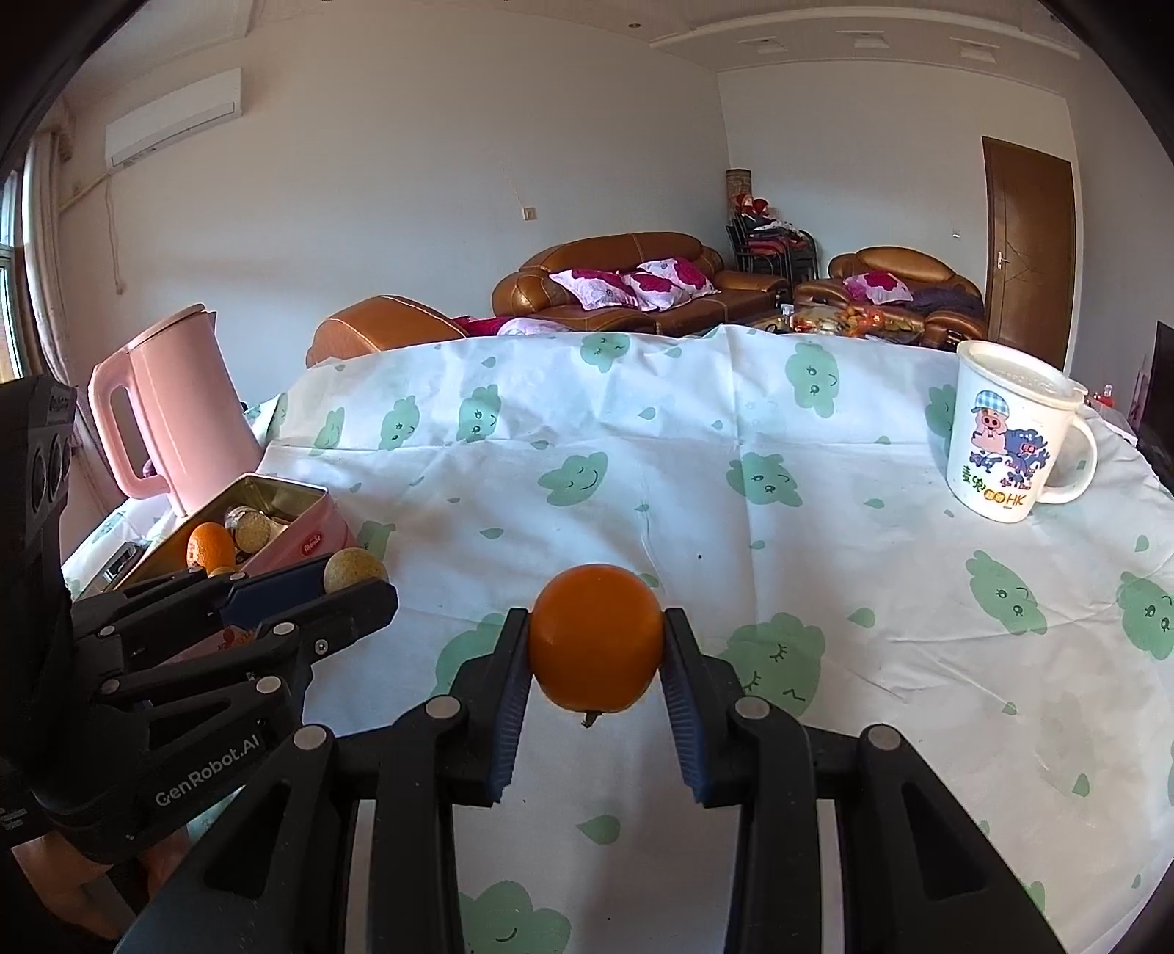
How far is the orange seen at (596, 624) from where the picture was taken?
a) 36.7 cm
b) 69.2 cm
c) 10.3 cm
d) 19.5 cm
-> c) 10.3 cm
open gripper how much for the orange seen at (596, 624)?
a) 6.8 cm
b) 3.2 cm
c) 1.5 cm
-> b) 3.2 cm
